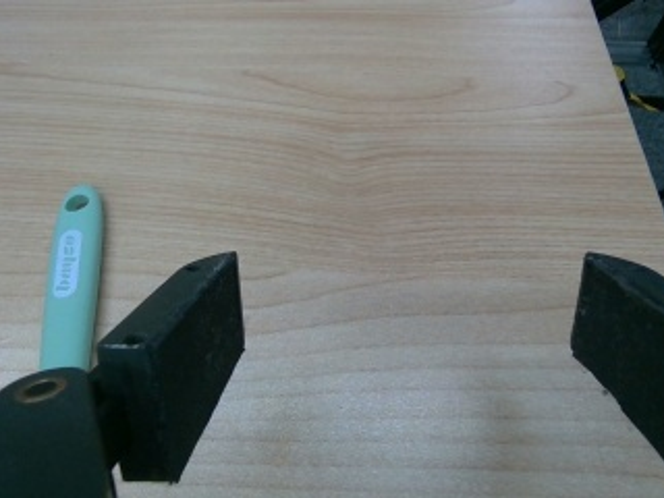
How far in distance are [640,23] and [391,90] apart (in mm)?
1570

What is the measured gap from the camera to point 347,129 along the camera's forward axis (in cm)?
17.6

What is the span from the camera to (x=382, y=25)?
20.8cm

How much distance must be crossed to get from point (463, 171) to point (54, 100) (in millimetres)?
169

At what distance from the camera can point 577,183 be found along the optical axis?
156 mm

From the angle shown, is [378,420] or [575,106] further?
[575,106]

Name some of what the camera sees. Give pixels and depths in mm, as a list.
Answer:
- handle (75, 272): 145 mm

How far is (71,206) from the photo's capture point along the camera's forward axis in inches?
6.38

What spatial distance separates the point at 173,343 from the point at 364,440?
0.231 feet

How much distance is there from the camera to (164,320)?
0.070m

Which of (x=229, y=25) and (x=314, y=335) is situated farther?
(x=229, y=25)

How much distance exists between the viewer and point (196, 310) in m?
0.076

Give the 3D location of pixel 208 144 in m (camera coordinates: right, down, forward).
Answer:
(-0.047, -0.040, 0.178)

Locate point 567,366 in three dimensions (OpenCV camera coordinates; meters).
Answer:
(0.068, 0.034, 0.124)

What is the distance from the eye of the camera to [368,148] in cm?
17.1

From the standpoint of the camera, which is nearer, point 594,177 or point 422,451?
point 422,451

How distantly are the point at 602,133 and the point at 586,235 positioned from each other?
50 millimetres

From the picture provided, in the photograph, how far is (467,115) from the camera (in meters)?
0.176
